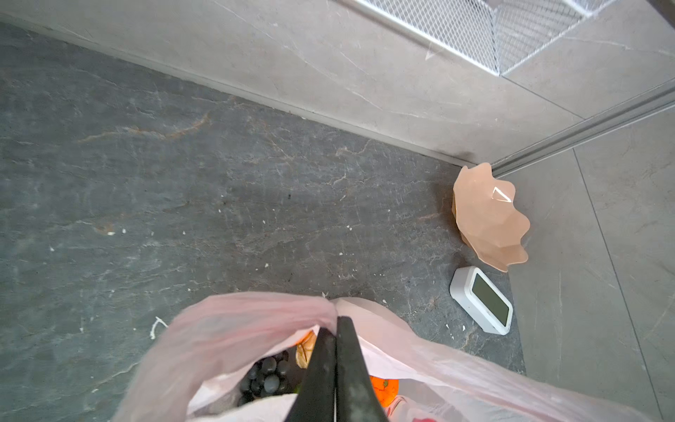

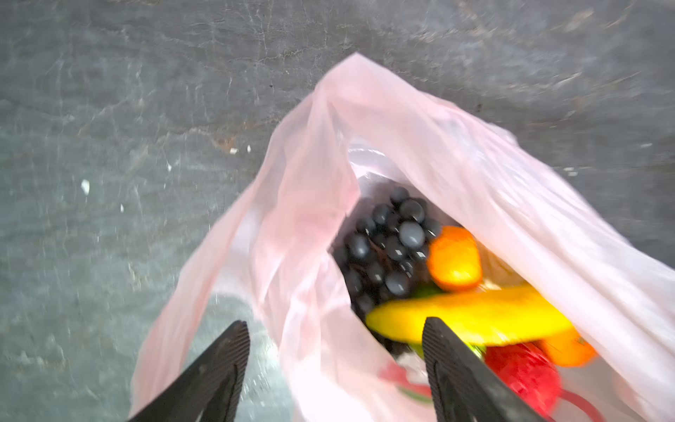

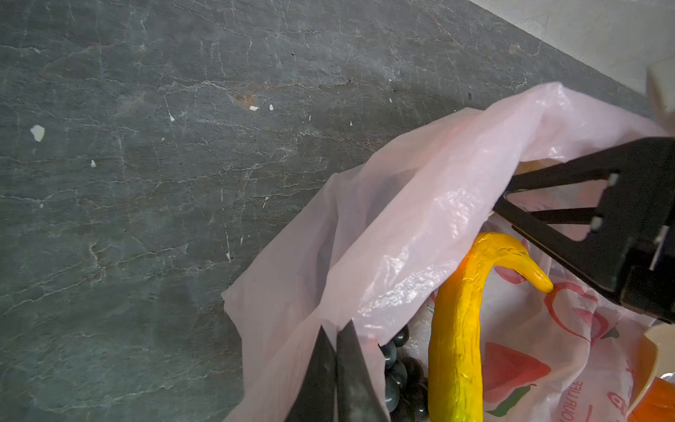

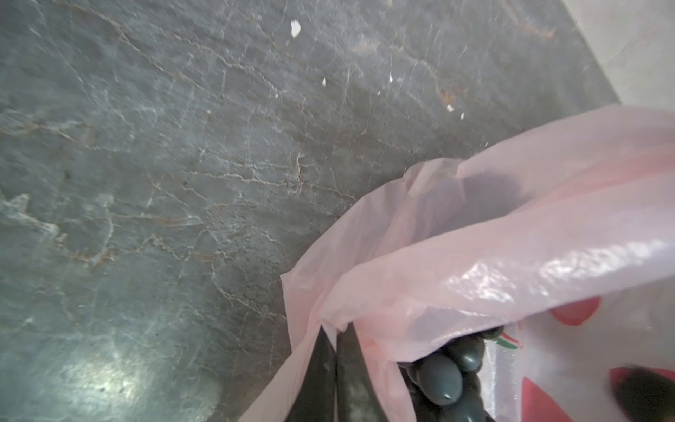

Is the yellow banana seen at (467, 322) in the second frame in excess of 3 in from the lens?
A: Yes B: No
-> A
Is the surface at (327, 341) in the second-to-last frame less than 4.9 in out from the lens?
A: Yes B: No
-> A
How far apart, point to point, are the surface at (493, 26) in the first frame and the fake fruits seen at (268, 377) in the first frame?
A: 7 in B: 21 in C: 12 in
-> B
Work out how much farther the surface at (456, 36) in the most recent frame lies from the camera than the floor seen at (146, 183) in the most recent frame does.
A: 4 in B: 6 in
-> A
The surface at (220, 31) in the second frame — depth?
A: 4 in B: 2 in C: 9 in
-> C
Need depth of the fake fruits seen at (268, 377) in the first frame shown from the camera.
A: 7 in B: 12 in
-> B
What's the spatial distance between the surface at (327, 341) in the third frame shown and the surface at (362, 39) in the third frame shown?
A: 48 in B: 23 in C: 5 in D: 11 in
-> D
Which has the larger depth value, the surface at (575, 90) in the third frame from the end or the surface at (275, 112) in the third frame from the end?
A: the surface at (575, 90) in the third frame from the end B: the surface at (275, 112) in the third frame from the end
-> A
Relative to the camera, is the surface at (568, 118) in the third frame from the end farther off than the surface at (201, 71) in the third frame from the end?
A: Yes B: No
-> A
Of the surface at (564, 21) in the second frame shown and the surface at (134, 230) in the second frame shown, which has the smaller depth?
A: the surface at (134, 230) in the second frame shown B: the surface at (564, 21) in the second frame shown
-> A
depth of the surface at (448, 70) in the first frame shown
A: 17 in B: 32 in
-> A
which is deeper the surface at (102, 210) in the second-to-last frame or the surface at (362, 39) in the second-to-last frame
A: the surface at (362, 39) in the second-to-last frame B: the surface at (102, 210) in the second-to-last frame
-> A
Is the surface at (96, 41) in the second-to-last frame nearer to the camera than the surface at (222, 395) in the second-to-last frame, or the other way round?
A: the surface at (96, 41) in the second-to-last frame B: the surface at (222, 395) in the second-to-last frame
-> B
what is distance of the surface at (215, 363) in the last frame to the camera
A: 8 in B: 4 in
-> B
